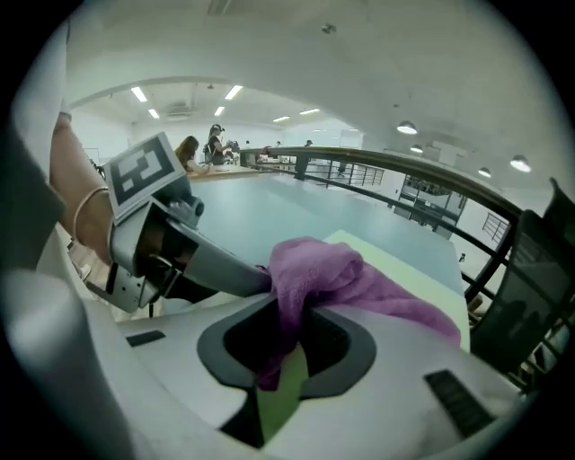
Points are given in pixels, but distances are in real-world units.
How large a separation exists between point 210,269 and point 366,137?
5.963 metres

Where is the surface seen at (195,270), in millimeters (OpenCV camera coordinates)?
(-69, 33, 87)

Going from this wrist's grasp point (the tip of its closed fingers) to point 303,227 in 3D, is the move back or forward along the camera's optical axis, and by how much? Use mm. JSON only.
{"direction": "forward", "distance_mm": 256}

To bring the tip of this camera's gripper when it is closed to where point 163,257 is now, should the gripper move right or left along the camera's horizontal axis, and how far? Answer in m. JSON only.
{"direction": "left", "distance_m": 0.090}

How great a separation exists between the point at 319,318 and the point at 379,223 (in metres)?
0.474

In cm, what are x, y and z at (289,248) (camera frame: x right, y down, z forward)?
(0.1, 2.0, 12.1)

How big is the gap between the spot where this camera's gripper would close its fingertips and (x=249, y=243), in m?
0.193

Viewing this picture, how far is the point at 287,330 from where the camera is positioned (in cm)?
8.8

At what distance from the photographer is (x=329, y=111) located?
9.150ft

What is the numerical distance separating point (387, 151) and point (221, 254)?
23.954ft

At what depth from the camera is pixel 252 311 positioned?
0.238ft

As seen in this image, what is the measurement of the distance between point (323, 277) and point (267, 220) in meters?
0.305

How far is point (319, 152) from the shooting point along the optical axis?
89.5 cm

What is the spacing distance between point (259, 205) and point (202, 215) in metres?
0.196

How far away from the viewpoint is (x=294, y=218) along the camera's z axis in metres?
0.406

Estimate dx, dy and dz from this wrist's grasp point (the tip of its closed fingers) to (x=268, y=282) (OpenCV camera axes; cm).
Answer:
(-1.1, -0.4, 0.5)

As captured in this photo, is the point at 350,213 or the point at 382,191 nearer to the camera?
the point at 350,213

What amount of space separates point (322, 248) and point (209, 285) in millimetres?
96

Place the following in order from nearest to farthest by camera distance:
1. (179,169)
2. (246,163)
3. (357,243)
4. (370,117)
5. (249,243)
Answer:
(179,169) < (357,243) < (249,243) < (246,163) < (370,117)

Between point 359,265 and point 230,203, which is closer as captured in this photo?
point 359,265

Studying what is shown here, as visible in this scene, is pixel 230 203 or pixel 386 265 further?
pixel 230 203

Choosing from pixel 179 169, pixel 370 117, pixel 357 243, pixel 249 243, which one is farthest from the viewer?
pixel 370 117

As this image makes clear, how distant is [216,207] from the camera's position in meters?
0.445

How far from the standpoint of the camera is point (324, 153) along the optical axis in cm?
85.9

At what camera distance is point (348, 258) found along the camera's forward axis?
0.102 m

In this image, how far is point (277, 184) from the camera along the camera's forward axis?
0.820 meters

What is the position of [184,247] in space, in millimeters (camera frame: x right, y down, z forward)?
(-79, 16, 88)
